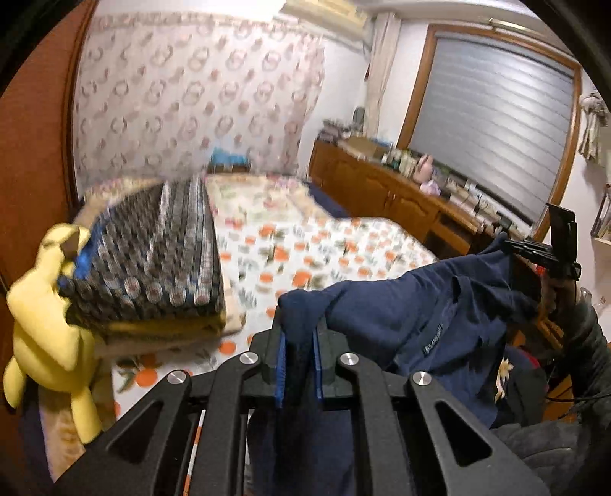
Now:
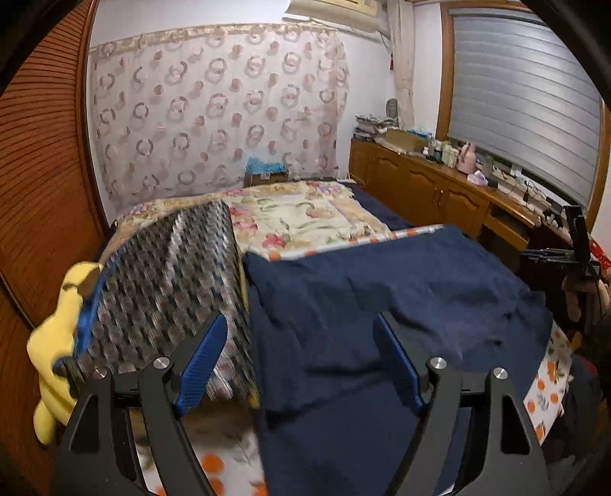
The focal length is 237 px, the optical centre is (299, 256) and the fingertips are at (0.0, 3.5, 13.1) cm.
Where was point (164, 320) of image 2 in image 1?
[156, 257]
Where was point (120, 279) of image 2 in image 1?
[118, 227]
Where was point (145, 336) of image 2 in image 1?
[140, 268]
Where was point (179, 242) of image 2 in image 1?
[167, 203]
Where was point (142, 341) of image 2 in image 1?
[137, 271]
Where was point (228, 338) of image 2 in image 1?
[208, 267]
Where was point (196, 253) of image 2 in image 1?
[182, 212]
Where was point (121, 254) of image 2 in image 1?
[114, 210]
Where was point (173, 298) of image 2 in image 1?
[164, 242]
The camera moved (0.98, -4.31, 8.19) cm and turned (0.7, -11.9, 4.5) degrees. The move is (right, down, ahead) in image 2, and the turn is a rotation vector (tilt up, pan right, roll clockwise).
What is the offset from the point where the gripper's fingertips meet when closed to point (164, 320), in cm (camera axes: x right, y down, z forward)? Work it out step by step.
In image 1: (156, 257)
Lens distortion: large, but it mostly cancels out here
Without the rotation = (156, 257) rotated by (-0.7, 11.9, -4.5) degrees = (217, 268)
Parallax in x = 217 - 164 = 53 px
Pixels from centre = 217 - 299 = -82 px
Depth = (focal length · move right - pixels from centre · move ahead) / parallax = (237 · 0.98 - (-82) · 8.19) / 53 = (232.26 - (-671.58)) / 53 = 903.84 / 53 = 17.1 cm
Right of the camera ≈ -11.4 cm
Down from the camera ≈ 5.4 cm
From the fingertips = (right, down, depth) - fingertips = (-11.4, 5.4, 17.1) - (0.0, 3.5, 13.1) = (-11.4, 1.9, 4.0) cm
If I closed now, would that point be between the fingertips? no
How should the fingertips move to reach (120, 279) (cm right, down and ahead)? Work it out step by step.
In image 1: (118, 227)
Lens distortion: too large to triangulate
Depth by eye ≈ 20.1 cm
Right of the camera ≈ -19.2 cm
Down from the camera ≈ 2.5 cm
From the fingertips = (right, down, depth) - fingertips = (-19.2, 2.5, 20.1) - (0.0, 3.5, 13.1) = (-19.2, -1.0, 7.0) cm
If I closed now, would that point be between the fingertips? no
